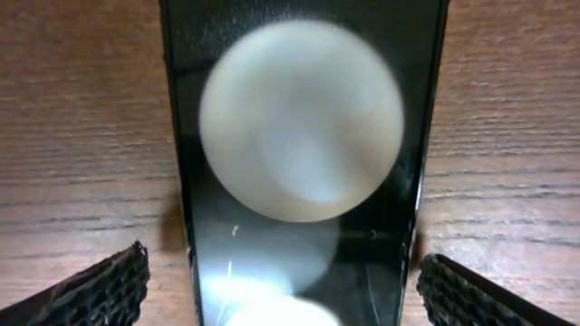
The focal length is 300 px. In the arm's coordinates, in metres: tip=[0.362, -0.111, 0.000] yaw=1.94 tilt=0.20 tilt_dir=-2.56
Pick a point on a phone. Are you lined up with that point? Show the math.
Phone: pixel (281, 271)
Where the gripper would land: (288, 260)
Offset right in the image ≈ -0.003 m
Offset up in the image ≈ -0.004 m
Image right, in the arm's axes = (cos(yaw), sin(yaw)) = (cos(1.94), sin(1.94)) = (-0.361, 0.933)
Image up, in the arm's axes = (-sin(yaw), cos(yaw)) = (-0.933, -0.361)
Move = offset right × image right + offset up × image up = -0.003 × (-0.361, 0.933) + (-0.004) × (-0.933, -0.361) = (0.005, -0.001) m
Target = tip + move = (0.362, -0.111) + (0.005, -0.001) = (0.367, -0.112) m
Distance to move = √(0.005² + (-0.001)²) = 0.005 m
Lined up (within 0.02 m)? 0.005 < 0.02, so yes
